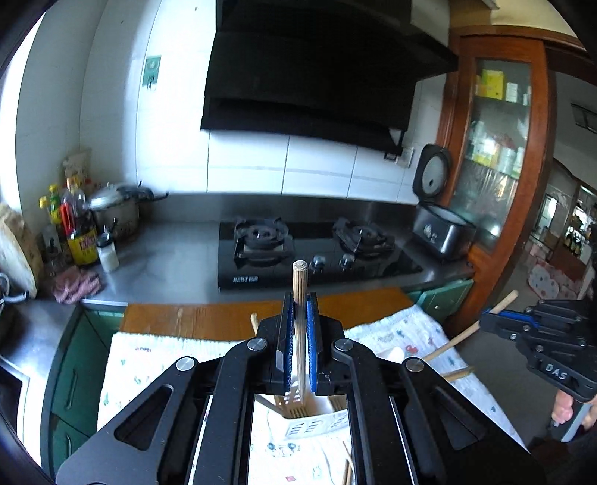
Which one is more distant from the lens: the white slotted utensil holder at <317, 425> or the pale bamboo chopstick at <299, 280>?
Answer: The white slotted utensil holder.
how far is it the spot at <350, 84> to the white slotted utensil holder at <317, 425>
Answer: Approximately 1034 mm.
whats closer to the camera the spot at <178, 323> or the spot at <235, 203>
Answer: The spot at <178, 323>.
